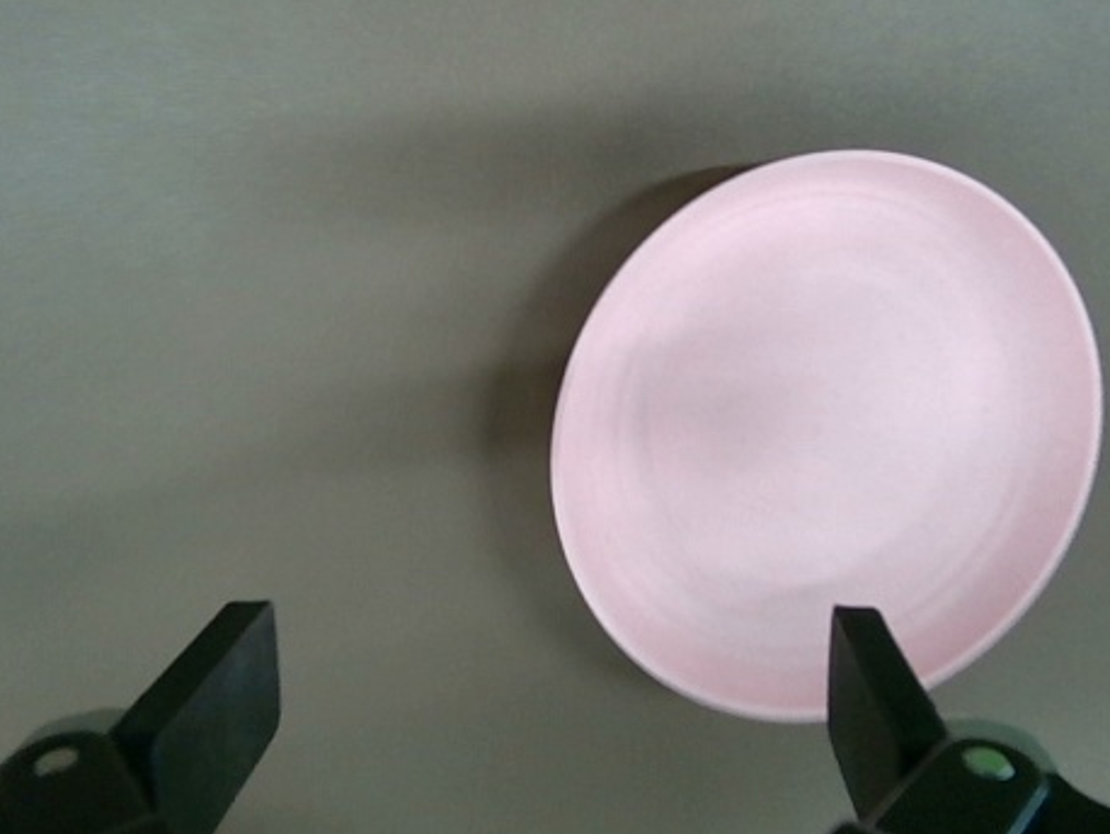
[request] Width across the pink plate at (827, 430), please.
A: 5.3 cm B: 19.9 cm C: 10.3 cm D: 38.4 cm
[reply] B
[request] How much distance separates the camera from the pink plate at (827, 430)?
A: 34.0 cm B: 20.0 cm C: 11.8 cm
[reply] A
